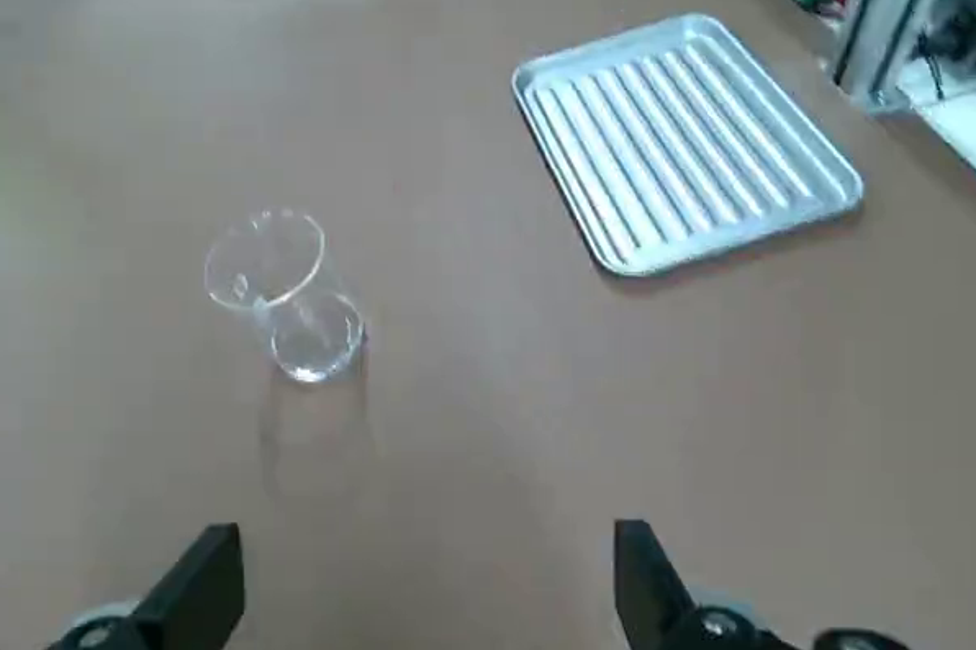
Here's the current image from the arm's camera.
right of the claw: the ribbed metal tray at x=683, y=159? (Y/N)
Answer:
Y.
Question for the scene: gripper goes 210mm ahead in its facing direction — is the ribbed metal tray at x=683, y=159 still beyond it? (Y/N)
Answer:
Y.
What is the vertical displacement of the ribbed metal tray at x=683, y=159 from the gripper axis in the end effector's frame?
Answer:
Up 127mm.
